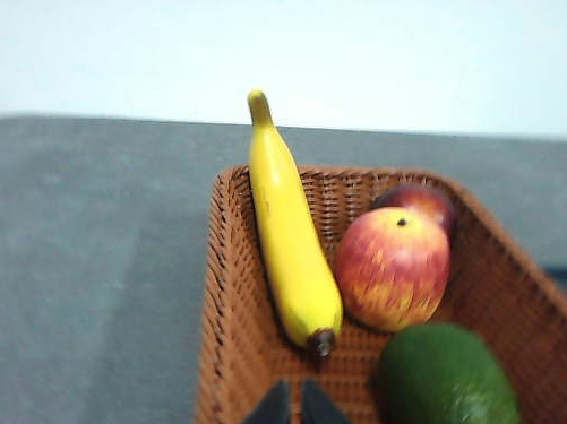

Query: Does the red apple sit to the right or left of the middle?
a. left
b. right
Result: b.
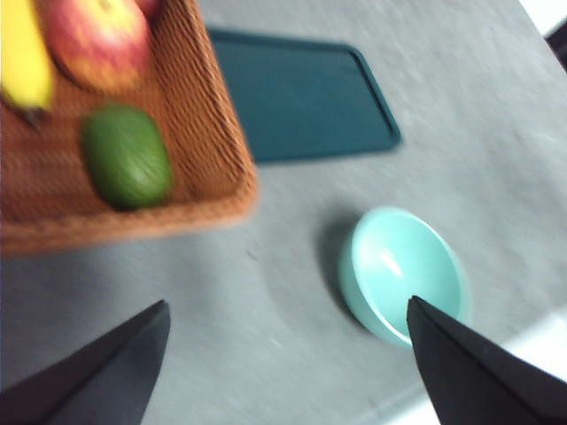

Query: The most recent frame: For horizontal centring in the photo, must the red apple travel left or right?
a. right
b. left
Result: a.
